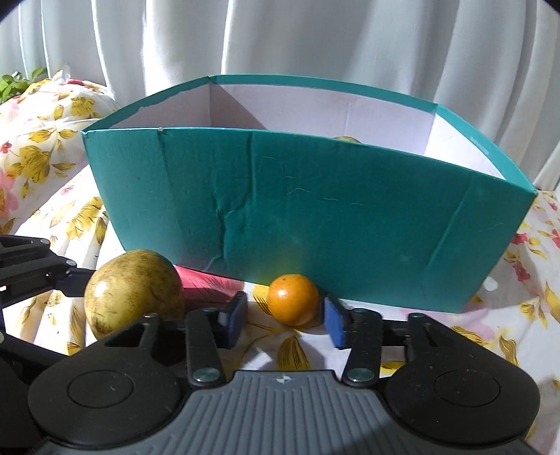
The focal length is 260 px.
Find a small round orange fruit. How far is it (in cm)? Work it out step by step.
Location: (292, 297)
Endpoints: (293, 274), (293, 326)
Size in the image = 326 - 274 = 52 px
True size: about 3.0 cm
Depth = focal length * true size / size in the image = 260 * 3.0 / 52 = 15.0 cm
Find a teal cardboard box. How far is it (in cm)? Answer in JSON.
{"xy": [230, 176], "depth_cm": 12.1}
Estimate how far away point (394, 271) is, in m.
0.141
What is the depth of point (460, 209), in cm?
10.6
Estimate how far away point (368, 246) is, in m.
0.134
